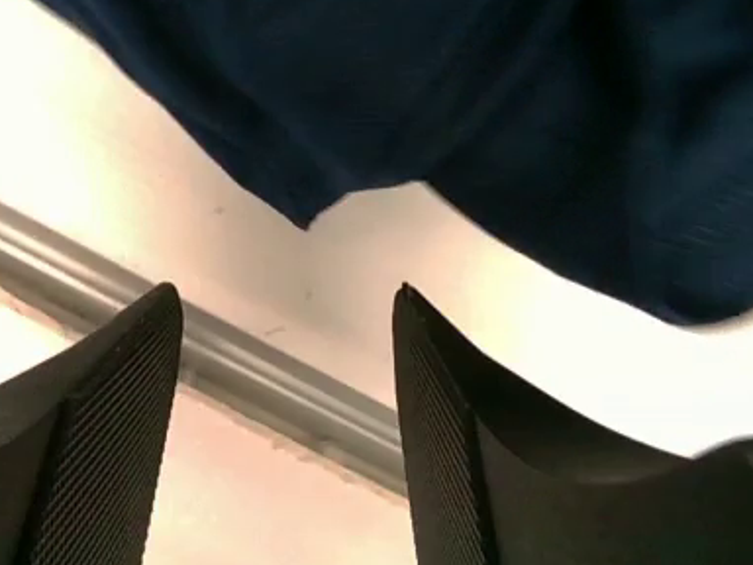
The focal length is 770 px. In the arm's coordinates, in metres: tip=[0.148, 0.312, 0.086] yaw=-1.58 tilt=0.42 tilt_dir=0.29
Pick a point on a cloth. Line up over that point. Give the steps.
Cloth: pixel (587, 77)
Spot straight below the gripper: (315, 200)
Error right in the image ≈ 0.056 m
Error up in the image ≈ 0.039 m
Image right, in the arm's axes = (cos(yaw), sin(yaw)) = (cos(-1.58), sin(-1.58)) = (-0.009, -1.000)
Image up, in the arm's axes = (-sin(yaw), cos(yaw)) = (1.000, -0.009)
Move = error right × image right + error up × image up = 0.056 × (-0.009, -1.000) + 0.039 × (1.000, -0.009) = (0.038, -0.056) m
Target = tip + move = (0.148, 0.312) + (0.038, -0.056) = (0.186, 0.256) m
Length of the move = √(0.038² + (-0.056)²) = 0.068 m
Lined up to begin with (within 0.02 m)? 0.068 ≥ 0.02, so no
